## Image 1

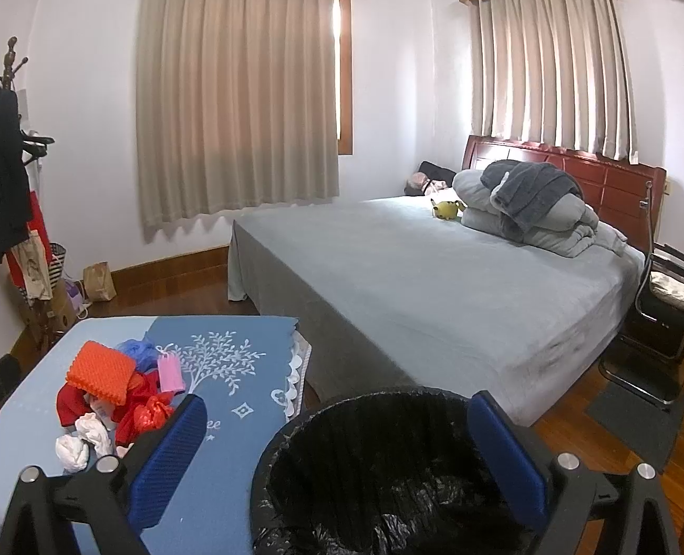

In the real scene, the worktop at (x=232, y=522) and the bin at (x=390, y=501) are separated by 9.8 in, point to point.
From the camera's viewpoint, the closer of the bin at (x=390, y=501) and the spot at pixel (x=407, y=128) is the bin at (x=390, y=501).
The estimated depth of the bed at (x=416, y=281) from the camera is 37.3 in.
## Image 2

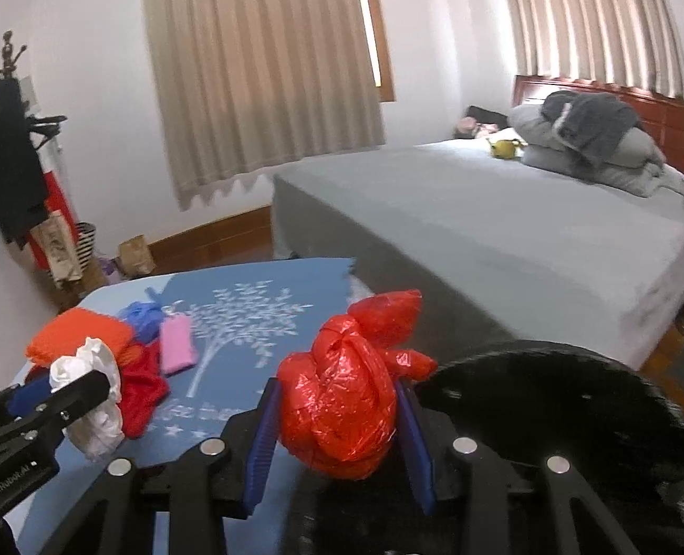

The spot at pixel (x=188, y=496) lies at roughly 2.1 in from the camera.
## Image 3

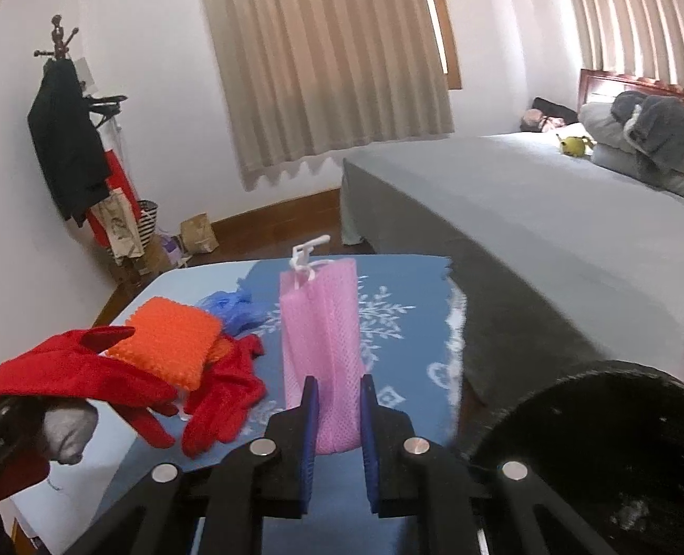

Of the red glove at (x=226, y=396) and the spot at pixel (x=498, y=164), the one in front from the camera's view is the red glove at (x=226, y=396).
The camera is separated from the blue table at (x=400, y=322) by 14.7 in.
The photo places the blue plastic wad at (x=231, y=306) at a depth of 15.7 in.
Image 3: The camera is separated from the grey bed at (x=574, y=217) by 24.8 in.
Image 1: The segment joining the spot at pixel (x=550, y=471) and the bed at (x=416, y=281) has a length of 35.5 in.
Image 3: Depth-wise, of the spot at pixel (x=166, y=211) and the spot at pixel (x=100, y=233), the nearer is the spot at pixel (x=100, y=233).
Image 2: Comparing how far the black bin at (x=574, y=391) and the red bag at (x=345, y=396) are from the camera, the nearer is the red bag.
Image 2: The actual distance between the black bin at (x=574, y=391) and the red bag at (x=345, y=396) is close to 10.2 in.
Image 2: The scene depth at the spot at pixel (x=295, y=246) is 66.6 in.
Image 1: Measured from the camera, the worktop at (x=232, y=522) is 10.1 in away.
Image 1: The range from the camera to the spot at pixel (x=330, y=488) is 15.3 in.
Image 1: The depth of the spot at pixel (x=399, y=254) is 46.8 in.
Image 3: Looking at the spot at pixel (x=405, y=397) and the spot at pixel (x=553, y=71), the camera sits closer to the spot at pixel (x=405, y=397).
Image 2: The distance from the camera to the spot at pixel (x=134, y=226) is 76.0 in.
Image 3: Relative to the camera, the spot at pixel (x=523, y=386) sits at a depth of 21.6 in.
